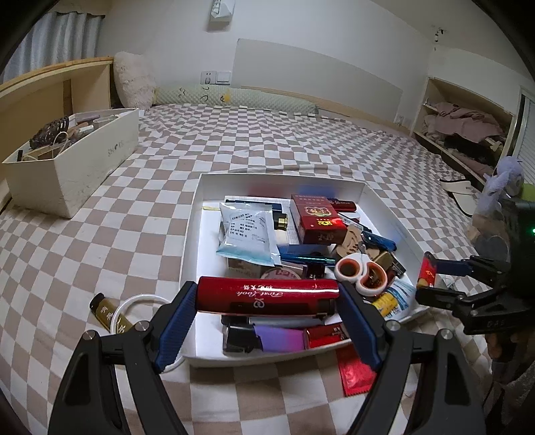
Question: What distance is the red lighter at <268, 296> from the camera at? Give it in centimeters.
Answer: 10.0cm

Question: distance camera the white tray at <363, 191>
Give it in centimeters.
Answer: 37.6cm

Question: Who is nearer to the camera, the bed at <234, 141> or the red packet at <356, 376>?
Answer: The red packet

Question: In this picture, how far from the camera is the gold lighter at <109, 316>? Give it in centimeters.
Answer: 14.5cm

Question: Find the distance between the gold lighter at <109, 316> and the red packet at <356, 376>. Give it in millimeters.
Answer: 249mm

